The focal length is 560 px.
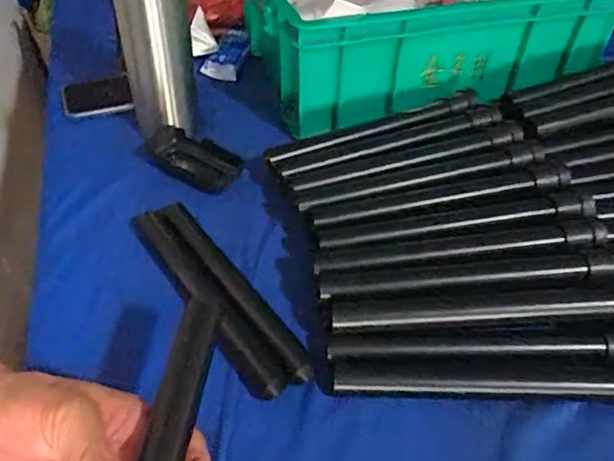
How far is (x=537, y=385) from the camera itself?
0.412 m

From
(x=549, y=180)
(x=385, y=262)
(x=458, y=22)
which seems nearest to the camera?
(x=385, y=262)

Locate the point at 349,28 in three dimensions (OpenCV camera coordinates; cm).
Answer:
(4.2, -20.0, 56.1)

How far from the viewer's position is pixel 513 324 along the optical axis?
1.418 feet

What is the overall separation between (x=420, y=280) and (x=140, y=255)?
24.7 cm

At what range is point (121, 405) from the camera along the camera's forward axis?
320mm

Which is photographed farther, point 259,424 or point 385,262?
point 385,262

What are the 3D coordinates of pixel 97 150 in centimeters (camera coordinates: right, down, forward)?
(-23.3, -8.9, 62.1)

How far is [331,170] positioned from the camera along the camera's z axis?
55.0 cm

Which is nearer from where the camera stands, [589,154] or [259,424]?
[259,424]

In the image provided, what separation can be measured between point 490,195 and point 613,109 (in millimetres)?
194

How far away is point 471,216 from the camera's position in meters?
0.501

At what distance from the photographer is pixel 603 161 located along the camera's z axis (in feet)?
1.855

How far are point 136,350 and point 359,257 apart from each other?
0.195m

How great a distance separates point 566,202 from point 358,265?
0.662 ft

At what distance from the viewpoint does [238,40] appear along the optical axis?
80.1 cm

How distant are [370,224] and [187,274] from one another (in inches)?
6.55

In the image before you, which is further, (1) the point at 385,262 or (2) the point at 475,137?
(2) the point at 475,137

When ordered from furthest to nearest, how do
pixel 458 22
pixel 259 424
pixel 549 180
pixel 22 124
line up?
pixel 22 124, pixel 458 22, pixel 549 180, pixel 259 424

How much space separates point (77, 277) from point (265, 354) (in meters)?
0.186

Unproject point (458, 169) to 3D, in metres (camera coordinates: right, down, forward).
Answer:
(0.146, -0.059, 0.548)

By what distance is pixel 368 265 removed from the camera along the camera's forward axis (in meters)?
0.465

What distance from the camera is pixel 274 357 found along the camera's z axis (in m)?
0.432
